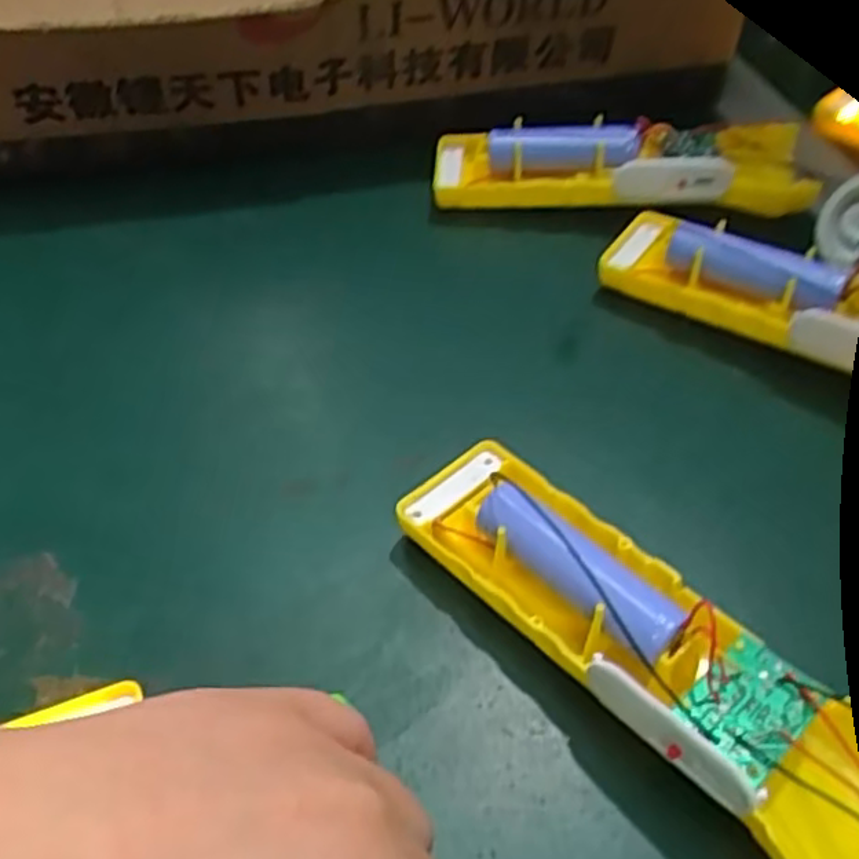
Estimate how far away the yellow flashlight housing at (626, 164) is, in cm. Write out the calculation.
Edges: (432, 174), (822, 184)
Real size ≈ 17.4 cm
Size in pixels = √((822 − 432)² + (184 − 174)²) = 390 px
Focal length ≈ 880 px
Distance from the camera = focal length × real size ÷ size in pixels = 880 × 17.4 ÷ 390 = 39.3 cm
